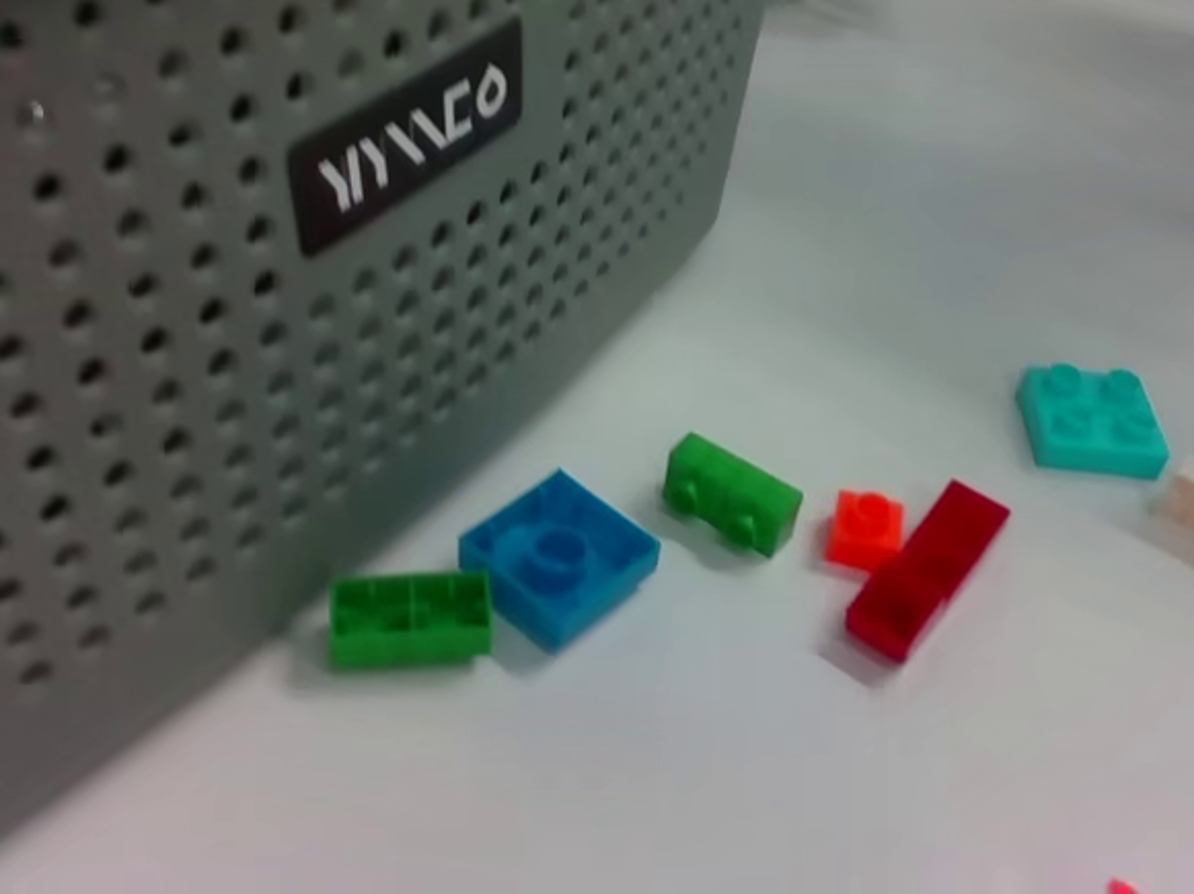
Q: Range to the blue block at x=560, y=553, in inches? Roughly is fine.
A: 11
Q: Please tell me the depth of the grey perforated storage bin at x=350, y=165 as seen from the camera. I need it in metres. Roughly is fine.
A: 0.20
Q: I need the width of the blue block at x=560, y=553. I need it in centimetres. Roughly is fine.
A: 3
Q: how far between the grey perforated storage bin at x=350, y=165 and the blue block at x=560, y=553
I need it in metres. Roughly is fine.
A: 0.11
